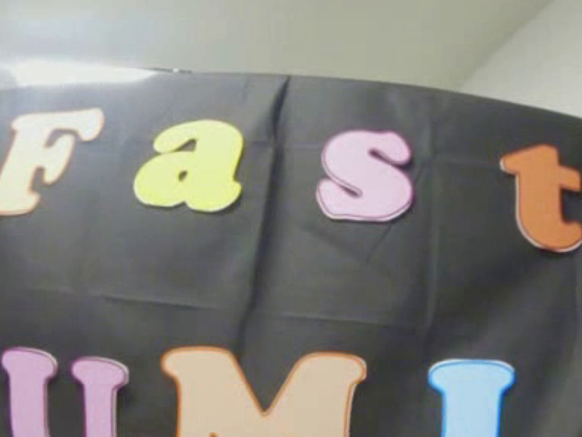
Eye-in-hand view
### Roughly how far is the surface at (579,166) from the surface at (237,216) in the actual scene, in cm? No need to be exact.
About 77 cm.

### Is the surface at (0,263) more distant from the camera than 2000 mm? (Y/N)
N

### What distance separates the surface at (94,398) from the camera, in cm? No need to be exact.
It's about 84 cm away.

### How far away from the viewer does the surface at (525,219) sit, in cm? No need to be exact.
Approximately 95 cm.

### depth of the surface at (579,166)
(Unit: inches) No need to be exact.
Somewhere near 40 in.

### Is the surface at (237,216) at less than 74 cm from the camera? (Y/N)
N

